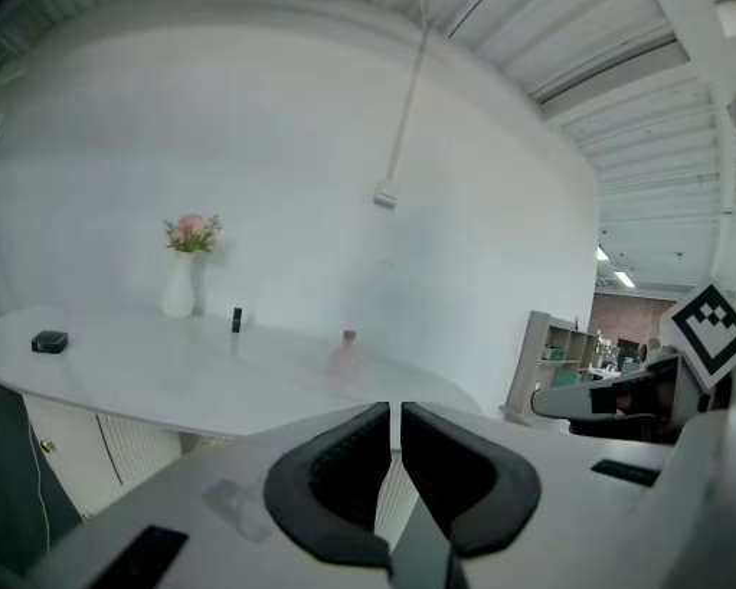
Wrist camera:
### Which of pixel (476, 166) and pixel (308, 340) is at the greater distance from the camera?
Pixel (476, 166).

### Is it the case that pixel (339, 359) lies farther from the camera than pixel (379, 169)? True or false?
False.

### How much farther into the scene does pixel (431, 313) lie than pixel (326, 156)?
151 mm.

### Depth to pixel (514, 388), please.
1004 mm.

